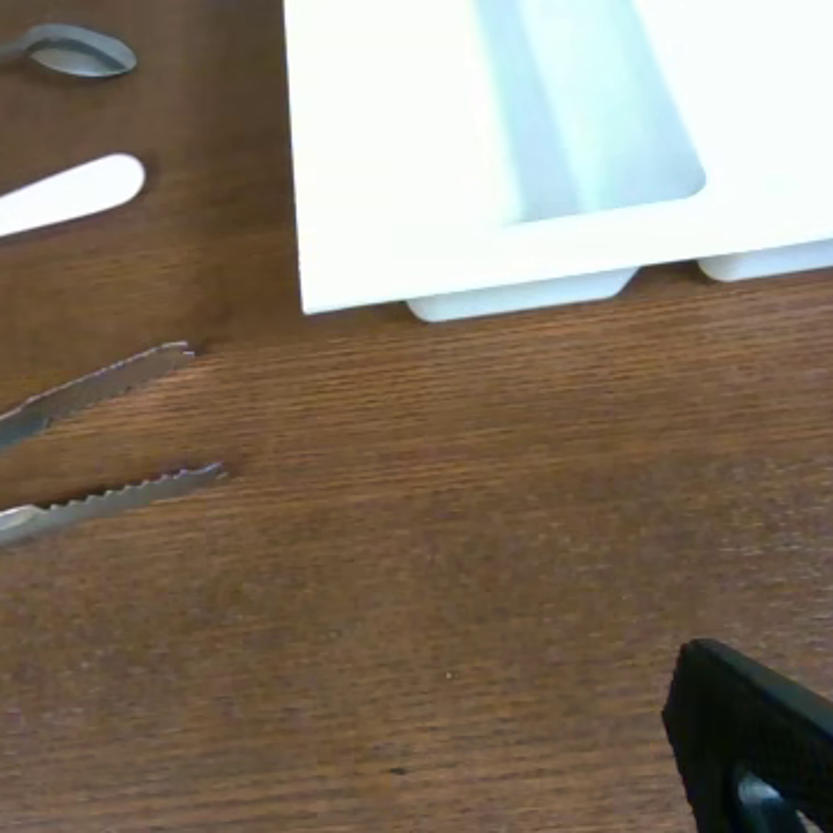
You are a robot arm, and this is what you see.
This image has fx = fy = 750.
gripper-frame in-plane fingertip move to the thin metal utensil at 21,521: Left: 80 mm, down: 42 mm
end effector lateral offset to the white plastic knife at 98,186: Left: 75 mm
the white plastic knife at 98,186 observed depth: 255 mm
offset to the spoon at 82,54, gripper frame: Left: 92 mm, up: 72 mm, forward: 250 mm
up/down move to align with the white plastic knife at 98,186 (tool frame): Up: 31 mm
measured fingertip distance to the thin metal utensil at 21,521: 134 mm
